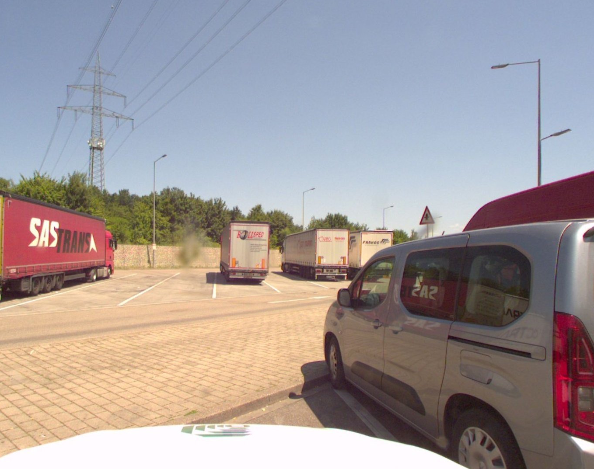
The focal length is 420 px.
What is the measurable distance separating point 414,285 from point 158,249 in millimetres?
46989

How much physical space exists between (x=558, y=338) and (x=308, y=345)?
5.38m

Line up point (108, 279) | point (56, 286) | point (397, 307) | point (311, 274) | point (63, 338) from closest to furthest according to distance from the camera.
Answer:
point (397, 307)
point (63, 338)
point (56, 286)
point (108, 279)
point (311, 274)

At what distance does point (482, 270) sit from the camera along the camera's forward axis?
10.3ft

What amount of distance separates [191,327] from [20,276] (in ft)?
33.6

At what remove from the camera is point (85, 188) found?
41.8 meters

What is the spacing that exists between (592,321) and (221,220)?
5950cm

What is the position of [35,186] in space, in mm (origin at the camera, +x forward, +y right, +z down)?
(39292, -26761, -4974)

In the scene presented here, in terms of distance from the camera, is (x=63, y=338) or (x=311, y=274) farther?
(x=311, y=274)

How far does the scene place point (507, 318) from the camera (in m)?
2.60

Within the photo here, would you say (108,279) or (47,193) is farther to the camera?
(47,193)

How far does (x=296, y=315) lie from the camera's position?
1133 centimetres

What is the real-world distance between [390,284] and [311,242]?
3053 centimetres

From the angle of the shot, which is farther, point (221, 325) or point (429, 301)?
point (221, 325)

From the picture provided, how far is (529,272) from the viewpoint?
8.34 ft

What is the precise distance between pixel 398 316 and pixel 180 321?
753 cm

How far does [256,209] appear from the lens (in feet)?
232

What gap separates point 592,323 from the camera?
233 cm

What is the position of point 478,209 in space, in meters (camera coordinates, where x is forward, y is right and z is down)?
(7.73, 2.82, -0.37)

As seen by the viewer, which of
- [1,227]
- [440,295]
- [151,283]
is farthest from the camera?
[151,283]

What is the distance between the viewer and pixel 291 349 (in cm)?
698

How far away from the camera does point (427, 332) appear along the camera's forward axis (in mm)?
3254

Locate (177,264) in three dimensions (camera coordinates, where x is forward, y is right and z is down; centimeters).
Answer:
(4929, -1465, 351)
